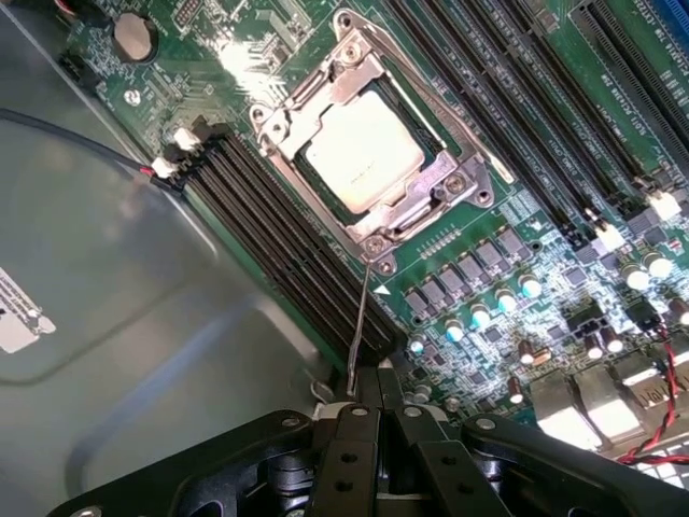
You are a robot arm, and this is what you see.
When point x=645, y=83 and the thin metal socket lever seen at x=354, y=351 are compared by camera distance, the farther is the thin metal socket lever seen at x=354, y=351.
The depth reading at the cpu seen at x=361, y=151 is 18.7 centimetres.
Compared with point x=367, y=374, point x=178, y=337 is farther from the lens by 3.3 centimetres.
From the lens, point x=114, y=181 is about 20.1 centimetres away.
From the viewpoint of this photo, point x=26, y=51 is 20.5 centimetres away.
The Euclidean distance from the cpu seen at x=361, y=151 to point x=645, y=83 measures 10.9 centimetres.
